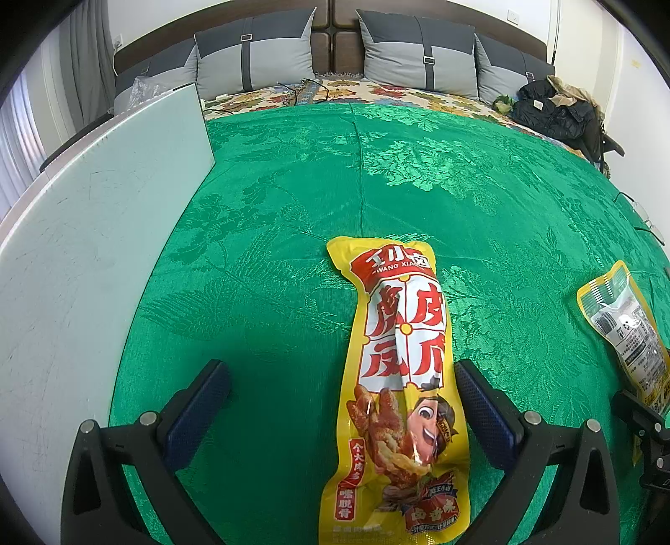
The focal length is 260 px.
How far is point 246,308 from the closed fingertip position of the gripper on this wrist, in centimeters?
5.5

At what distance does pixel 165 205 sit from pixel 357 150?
7.60 inches

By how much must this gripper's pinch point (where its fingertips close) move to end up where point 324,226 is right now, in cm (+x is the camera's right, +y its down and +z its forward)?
(-0.9, -7.6, 4.0)

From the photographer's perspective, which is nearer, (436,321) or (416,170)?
(436,321)

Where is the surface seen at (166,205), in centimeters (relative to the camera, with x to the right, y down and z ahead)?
(-13.4, -6.5, 16.2)

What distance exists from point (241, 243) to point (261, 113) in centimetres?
33.2

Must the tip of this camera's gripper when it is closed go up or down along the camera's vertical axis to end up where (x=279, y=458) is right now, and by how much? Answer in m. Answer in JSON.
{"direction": "down", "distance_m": 0.037}

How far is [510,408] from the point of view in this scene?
66 millimetres

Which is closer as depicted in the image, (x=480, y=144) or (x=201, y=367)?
(x=201, y=367)

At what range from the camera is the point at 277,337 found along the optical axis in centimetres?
12.3

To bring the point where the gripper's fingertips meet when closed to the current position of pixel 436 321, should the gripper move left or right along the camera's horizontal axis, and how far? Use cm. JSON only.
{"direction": "right", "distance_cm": 4.2}

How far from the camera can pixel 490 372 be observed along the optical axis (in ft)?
0.357

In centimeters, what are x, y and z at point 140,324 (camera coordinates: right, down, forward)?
(-12.3, 2.3, 12.5)

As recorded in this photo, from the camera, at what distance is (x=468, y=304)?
0.132 m

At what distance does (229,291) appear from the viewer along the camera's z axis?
13.9 centimetres

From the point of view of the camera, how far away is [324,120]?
1.011 ft

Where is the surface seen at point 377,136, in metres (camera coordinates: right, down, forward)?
(0.047, -0.182, 0.270)

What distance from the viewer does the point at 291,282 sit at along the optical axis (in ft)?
0.469

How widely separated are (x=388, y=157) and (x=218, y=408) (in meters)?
0.252

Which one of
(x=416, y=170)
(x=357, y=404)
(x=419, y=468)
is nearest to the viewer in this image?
(x=419, y=468)

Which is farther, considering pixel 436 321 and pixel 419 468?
pixel 436 321

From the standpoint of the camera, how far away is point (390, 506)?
66 millimetres

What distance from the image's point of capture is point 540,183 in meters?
0.233

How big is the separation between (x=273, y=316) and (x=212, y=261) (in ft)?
0.204

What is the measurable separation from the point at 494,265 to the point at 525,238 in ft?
0.187

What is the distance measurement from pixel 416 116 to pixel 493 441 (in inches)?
16.95

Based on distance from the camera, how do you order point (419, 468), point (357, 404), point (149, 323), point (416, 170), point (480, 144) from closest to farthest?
point (419, 468) → point (357, 404) → point (149, 323) → point (416, 170) → point (480, 144)
